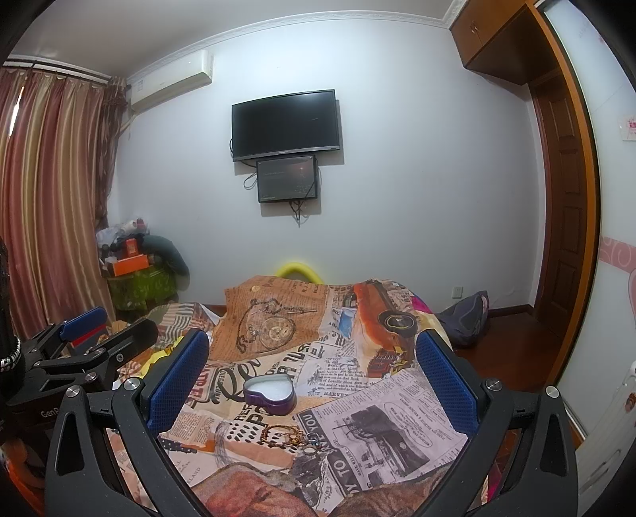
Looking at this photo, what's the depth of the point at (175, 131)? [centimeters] It's roughly 157 cm from the lens.
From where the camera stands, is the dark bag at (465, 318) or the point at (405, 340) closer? The point at (405, 340) is the nearer one.
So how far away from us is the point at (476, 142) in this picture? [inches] Depth: 52 in.
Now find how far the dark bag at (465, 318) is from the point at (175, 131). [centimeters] They're about 256 cm apart.
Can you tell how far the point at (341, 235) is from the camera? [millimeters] About 1628 mm from the camera.
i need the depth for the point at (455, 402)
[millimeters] 70 mm from the camera.
